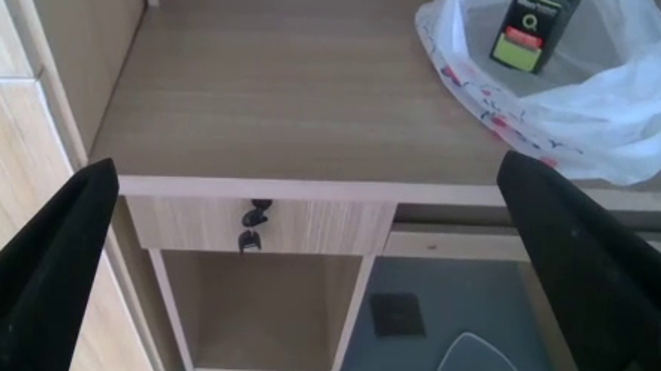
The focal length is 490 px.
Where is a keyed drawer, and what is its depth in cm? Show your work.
Pixel: (331, 228)
Edge pixels: (134, 222), (390, 229)
Size in pixels = √((390 − 134)² + (229 − 222)²) = 256 px
Actual size ≈ 28.6 cm
Depth = focal length × actual size ÷ size in pixels = 490 × 28.6 ÷ 256 = 54.7 cm
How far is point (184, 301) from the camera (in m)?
0.800
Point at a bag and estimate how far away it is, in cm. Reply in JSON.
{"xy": [580, 115], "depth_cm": 42.5}
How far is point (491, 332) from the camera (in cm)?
109.0
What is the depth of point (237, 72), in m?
0.579
